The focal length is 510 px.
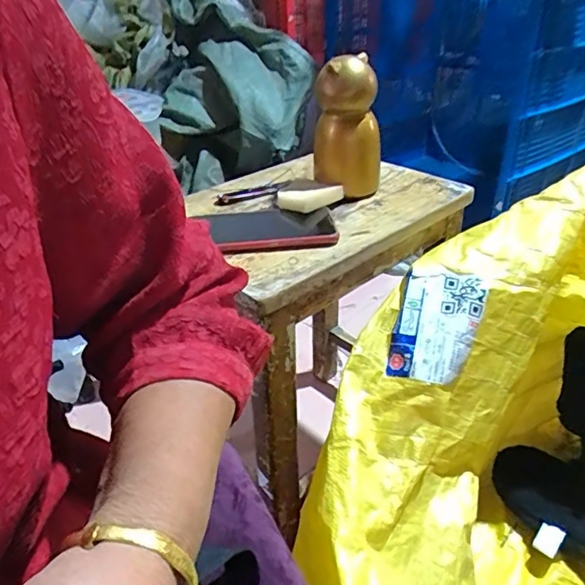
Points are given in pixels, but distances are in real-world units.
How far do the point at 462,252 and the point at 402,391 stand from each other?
0.192 m

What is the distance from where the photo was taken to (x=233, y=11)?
157.4cm

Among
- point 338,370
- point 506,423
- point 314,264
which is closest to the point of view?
point 314,264

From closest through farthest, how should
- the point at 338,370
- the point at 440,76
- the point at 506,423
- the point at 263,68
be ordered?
the point at 506,423
the point at 338,370
the point at 263,68
the point at 440,76

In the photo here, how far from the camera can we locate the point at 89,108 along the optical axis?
0.710 ft

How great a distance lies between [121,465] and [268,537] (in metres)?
0.265

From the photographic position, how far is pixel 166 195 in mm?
256

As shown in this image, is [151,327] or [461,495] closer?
[151,327]

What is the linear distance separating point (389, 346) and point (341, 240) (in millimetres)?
128

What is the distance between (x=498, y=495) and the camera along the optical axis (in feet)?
2.427

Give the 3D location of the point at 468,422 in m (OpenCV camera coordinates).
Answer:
(0.191, 0.142, 0.557)

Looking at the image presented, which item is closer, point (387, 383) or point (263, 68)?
point (387, 383)

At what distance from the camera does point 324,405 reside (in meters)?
0.976

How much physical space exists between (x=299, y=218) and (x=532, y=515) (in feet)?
1.711

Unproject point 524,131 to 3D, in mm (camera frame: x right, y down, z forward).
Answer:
(617, -428, 1360)

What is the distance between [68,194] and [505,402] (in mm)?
515

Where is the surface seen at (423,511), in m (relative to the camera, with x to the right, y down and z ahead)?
(0.137, 0.230, 0.536)

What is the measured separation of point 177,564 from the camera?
16.8cm

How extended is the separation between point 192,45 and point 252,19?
0.668 feet

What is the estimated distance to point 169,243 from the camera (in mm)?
259

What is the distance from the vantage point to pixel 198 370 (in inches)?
9.74

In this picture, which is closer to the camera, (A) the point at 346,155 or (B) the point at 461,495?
(B) the point at 461,495

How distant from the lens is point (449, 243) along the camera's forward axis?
63.9 centimetres
